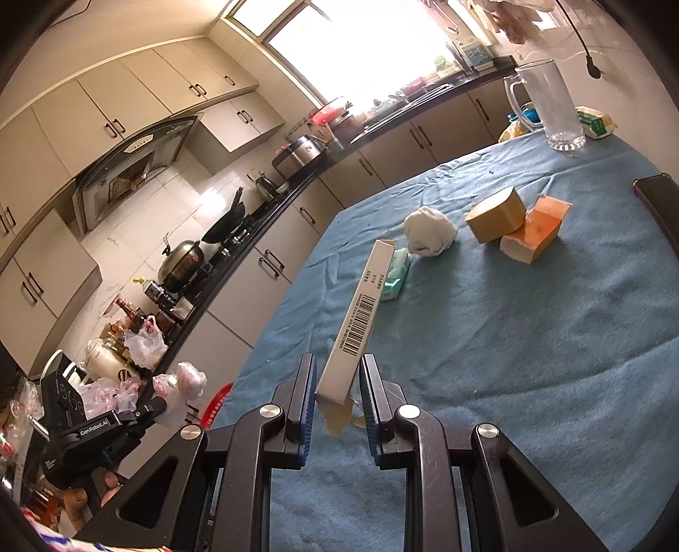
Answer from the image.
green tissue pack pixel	(397, 276)
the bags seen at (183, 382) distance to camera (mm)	223
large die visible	NO
